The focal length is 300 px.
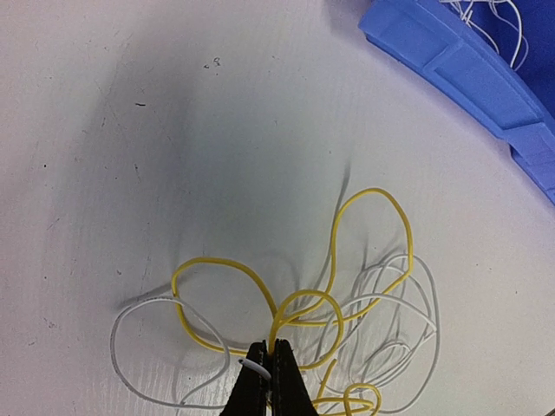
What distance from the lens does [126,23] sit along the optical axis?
116 millimetres

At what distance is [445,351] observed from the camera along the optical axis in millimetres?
150

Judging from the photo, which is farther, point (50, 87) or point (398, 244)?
point (398, 244)

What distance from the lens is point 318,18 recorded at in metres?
0.14

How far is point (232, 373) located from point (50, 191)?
0.12 m

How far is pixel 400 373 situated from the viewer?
0.14 metres

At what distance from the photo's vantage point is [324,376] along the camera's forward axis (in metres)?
0.13

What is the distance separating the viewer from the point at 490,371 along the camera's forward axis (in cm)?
16.4

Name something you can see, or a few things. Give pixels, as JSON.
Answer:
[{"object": "white strand", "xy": [130, 316]}]

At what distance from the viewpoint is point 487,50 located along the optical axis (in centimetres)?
10.0

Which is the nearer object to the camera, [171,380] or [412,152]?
[171,380]

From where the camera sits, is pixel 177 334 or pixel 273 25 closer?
pixel 177 334

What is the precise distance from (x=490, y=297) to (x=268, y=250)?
170 mm

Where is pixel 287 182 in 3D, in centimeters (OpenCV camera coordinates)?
(0.8, -0.9, 13.1)

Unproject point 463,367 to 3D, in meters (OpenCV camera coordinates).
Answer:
(0.137, 0.116, 0.155)

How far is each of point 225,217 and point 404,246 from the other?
94mm

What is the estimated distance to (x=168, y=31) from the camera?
0.12 m

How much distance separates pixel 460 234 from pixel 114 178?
0.19 metres
